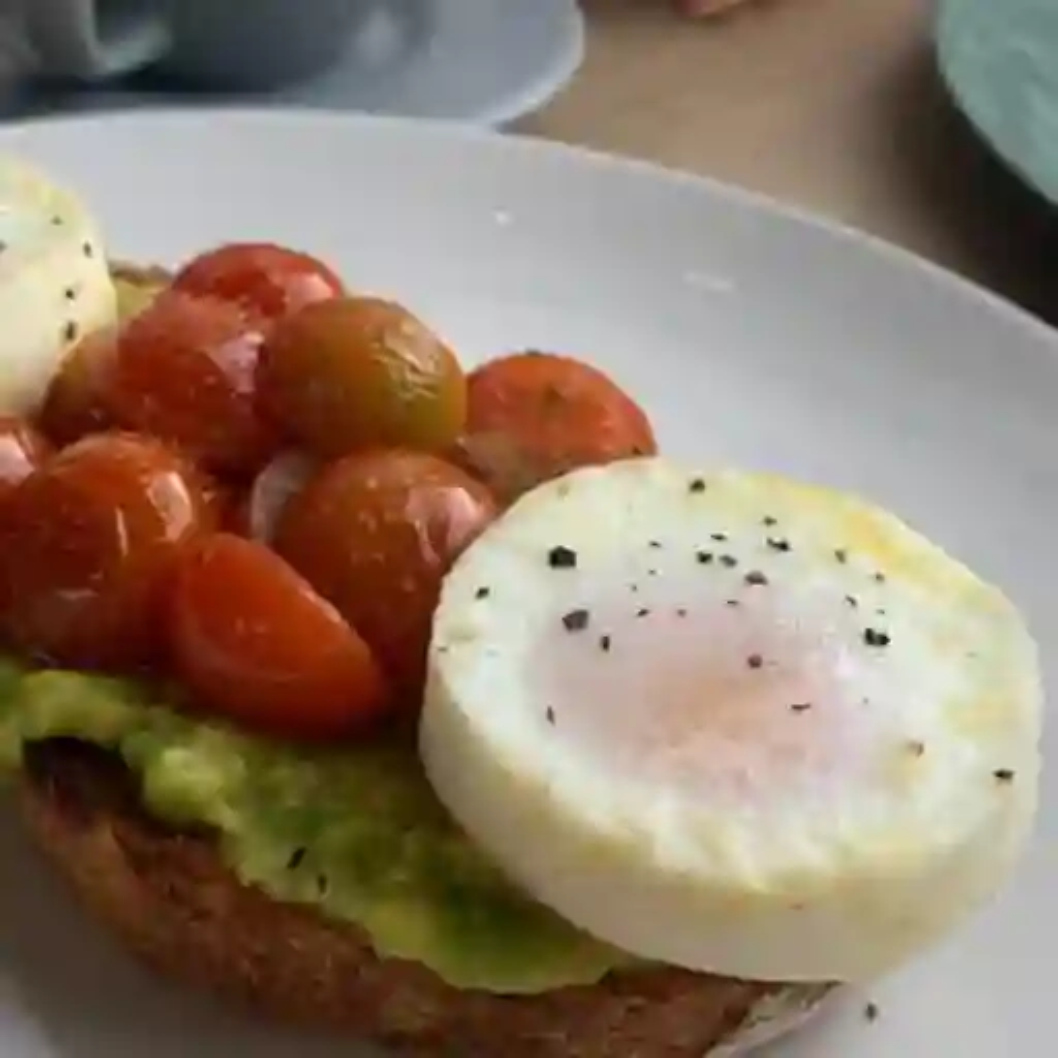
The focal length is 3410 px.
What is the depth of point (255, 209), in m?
0.54
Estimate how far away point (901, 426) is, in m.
0.51
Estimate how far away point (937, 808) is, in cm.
38.9
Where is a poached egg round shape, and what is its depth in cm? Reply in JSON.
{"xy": [736, 720], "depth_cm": 39.2}
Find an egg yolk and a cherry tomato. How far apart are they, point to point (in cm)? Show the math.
Egg yolk: at (707, 697), depth ≈ 39.4 cm
Cherry tomato: at (385, 546), depth ≈ 41.4 cm
Offset in the image plane ≈ 4.2 cm
Depth offset = 41.4 − 39.4 = 2.0 cm
Distance = √(offset in the image plane² + depth offset²) = √(4.2² + 2.0²) = 4.7 cm
